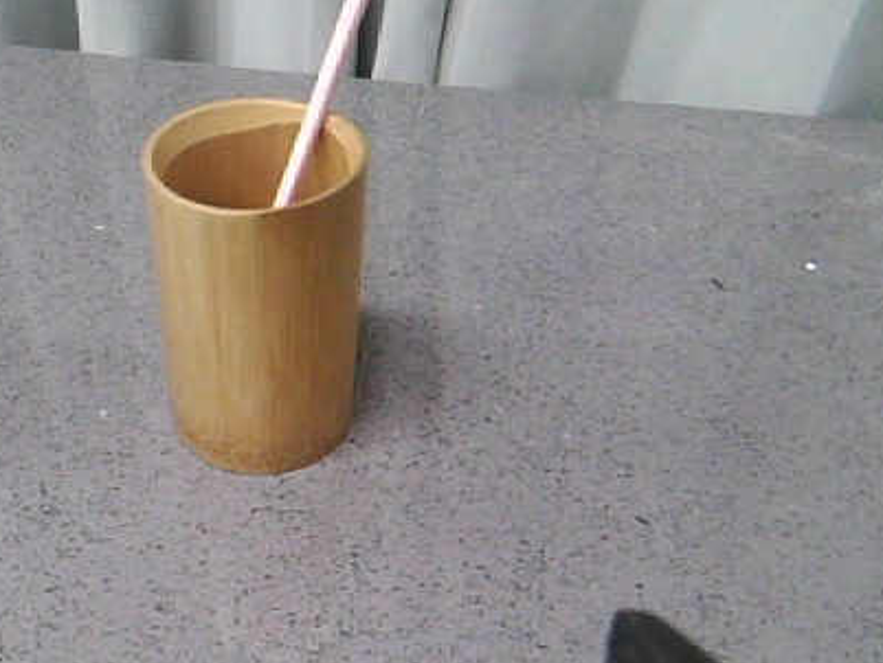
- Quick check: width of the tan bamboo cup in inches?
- 2.9 inches.
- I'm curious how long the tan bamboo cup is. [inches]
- 5.8 inches.
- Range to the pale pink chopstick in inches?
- 15.8 inches.
